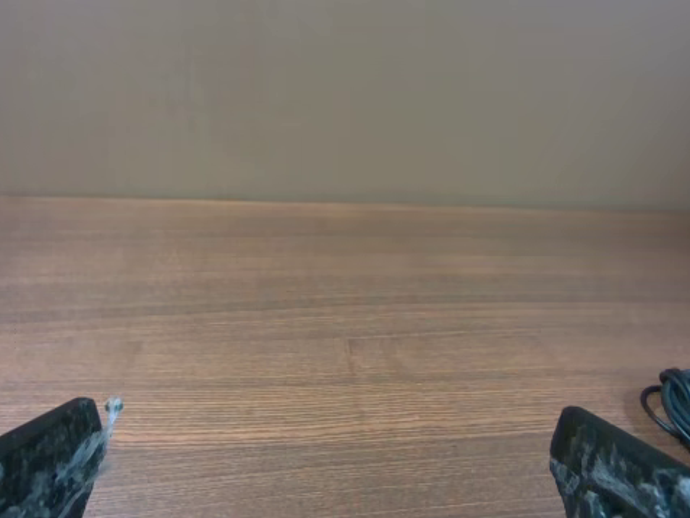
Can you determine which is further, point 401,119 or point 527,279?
point 401,119

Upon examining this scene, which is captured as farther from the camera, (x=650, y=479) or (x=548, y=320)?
(x=548, y=320)

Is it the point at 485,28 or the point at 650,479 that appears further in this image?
the point at 485,28

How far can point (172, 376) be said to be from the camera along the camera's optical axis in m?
0.334

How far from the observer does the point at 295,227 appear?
555 mm

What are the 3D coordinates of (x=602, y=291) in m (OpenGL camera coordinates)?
(0.269, -0.034, -0.494)

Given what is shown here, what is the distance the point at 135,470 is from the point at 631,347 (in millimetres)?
404

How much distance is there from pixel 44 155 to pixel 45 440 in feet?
1.940

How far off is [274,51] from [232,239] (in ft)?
0.721

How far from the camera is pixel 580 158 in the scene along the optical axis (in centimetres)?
65.5

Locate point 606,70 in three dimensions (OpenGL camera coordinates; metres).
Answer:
(0.331, 0.239, -0.597)

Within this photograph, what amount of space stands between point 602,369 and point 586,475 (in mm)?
349

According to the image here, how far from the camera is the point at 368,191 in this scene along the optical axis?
638 mm

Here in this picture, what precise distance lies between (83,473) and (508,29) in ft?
2.009

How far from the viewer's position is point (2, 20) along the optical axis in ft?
1.567

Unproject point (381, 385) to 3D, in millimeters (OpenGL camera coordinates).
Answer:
(26, -93, -347)

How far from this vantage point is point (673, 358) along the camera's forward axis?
40.9 cm

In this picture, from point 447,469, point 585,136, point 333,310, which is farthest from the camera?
point 585,136

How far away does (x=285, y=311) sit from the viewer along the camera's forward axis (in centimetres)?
41.3

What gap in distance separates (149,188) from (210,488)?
43.3 cm

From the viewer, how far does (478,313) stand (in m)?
0.439

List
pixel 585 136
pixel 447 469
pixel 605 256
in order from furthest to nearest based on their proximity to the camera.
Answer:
1. pixel 585 136
2. pixel 605 256
3. pixel 447 469

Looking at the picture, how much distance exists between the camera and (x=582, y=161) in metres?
0.658
